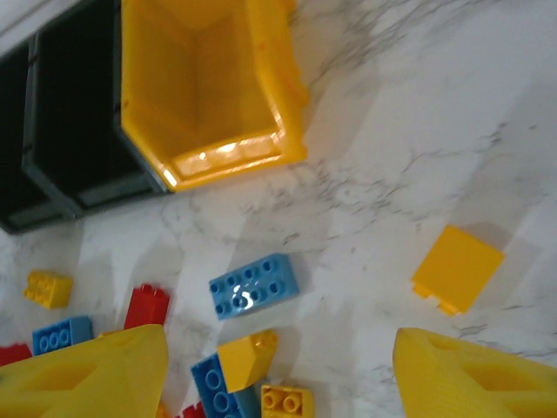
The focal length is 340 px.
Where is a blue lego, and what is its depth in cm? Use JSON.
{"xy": [265, 282], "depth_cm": 24.5}
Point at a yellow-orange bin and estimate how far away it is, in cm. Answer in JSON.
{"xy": [215, 95], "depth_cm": 31.2}
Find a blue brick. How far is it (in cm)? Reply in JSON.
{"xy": [221, 404], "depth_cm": 24.5}
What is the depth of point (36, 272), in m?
0.372
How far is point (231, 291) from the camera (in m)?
0.257
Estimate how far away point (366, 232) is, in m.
0.237
